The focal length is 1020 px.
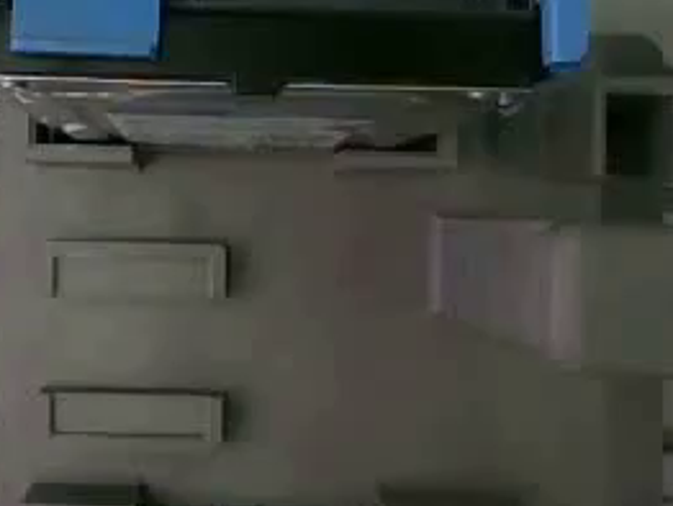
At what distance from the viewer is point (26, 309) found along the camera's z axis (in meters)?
0.320

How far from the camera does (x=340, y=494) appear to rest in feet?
1.104

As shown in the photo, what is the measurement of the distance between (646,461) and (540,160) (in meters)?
0.103

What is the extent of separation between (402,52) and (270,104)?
0.029 metres

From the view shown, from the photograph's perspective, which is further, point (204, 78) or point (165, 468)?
point (165, 468)

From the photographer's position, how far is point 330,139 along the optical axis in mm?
279

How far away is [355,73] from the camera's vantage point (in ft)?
0.601

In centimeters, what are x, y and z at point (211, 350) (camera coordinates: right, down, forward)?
(-4.0, 3.1, 32.8)

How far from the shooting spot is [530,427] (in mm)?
343

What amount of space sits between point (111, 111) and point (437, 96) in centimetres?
7.3

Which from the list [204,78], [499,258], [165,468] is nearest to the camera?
[204,78]

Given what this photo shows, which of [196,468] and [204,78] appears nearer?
[204,78]

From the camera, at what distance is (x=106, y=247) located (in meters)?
0.313

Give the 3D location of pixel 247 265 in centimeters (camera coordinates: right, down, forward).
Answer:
(-2.9, 0.4, 32.8)

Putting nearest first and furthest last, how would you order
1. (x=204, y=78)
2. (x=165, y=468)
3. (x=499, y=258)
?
(x=204, y=78) → (x=499, y=258) → (x=165, y=468)

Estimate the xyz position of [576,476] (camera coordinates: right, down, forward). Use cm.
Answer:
(7.6, 7.1, 34.6)

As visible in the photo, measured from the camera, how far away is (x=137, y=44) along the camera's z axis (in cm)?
17.3

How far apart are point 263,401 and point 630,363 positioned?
6.04 inches

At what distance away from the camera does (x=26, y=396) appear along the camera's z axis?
12.64 inches

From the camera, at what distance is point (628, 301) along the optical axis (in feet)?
0.661

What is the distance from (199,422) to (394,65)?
17.1 centimetres
